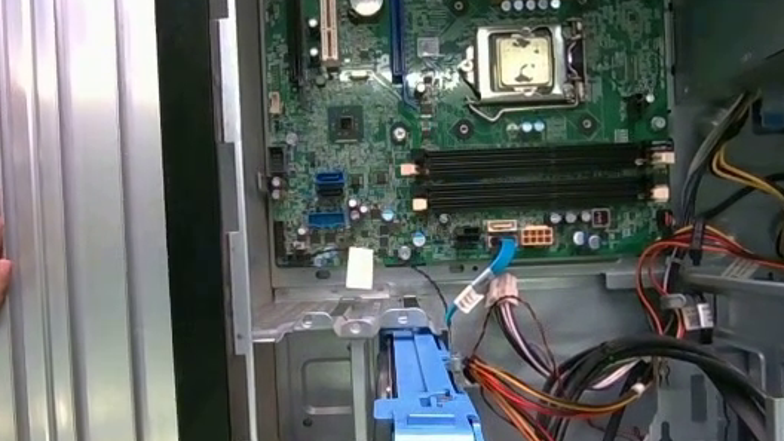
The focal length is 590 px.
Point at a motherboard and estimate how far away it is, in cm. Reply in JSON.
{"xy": [466, 48], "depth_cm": 35.6}
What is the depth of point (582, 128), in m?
0.36
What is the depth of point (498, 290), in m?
0.36
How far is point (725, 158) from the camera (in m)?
0.37
